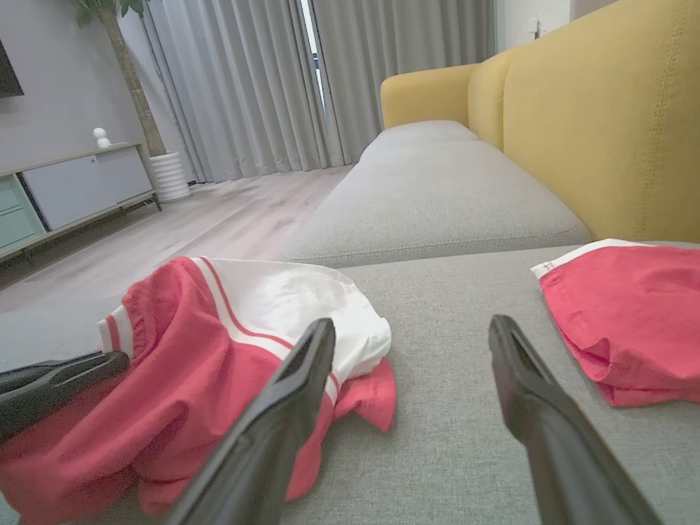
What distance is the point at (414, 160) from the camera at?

114cm, roughly.

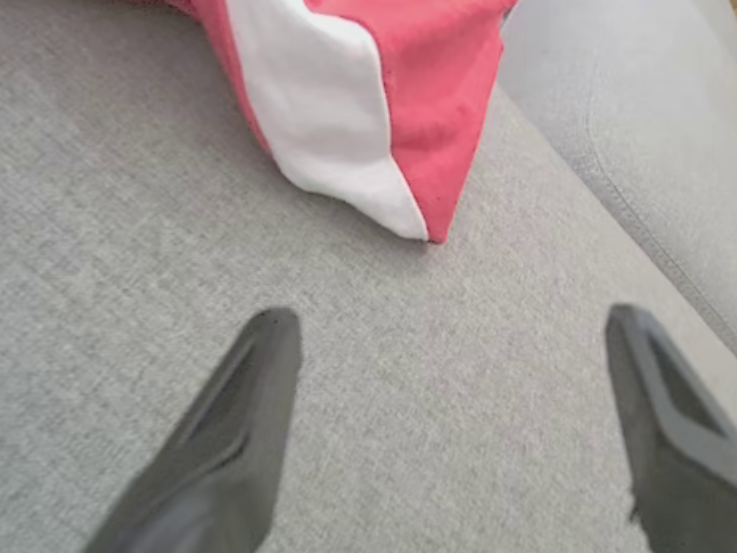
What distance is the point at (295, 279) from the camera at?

21cm, roughly.

